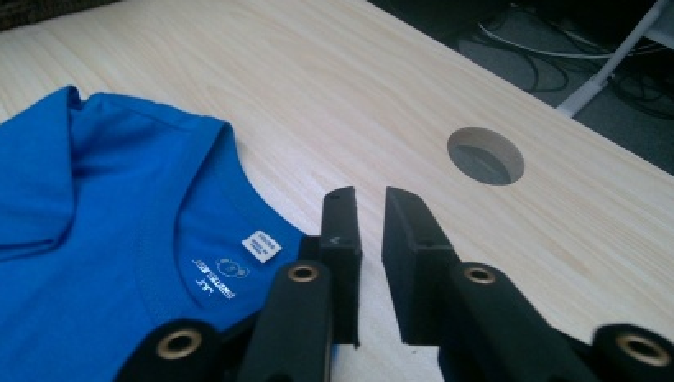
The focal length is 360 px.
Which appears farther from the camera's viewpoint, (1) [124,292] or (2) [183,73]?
(2) [183,73]

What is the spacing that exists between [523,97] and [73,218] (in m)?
0.298

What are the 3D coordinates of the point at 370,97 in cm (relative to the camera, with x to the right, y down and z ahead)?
(2.3, -6.5, 24.9)

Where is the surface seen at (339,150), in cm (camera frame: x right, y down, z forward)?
(0.1, -2.4, 21.6)

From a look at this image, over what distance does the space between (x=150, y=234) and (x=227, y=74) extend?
13.0 centimetres

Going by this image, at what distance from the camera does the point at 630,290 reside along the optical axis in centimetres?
18.2

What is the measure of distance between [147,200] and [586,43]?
2256 millimetres

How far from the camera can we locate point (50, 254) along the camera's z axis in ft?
0.511

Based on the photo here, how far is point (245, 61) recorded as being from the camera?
25.7 centimetres

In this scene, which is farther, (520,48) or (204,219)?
(520,48)

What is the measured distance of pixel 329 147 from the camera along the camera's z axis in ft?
0.712

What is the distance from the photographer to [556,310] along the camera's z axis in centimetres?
17.1

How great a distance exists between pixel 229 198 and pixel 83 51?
169mm

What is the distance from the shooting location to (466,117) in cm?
24.9

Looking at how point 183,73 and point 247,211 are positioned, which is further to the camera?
point 183,73

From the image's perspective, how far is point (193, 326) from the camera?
57 millimetres

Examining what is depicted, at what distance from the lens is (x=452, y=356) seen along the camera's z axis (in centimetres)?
6.6

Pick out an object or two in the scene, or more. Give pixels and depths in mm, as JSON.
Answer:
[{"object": "collar", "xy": [222, 270], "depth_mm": 161}]
